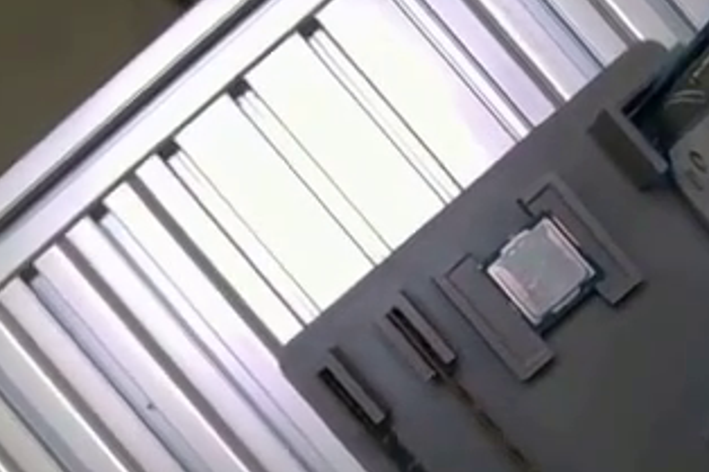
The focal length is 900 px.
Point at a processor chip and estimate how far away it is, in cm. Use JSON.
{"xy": [540, 272], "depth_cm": 35.4}
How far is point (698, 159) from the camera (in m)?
0.32
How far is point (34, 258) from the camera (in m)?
0.38
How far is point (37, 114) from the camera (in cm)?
112.0
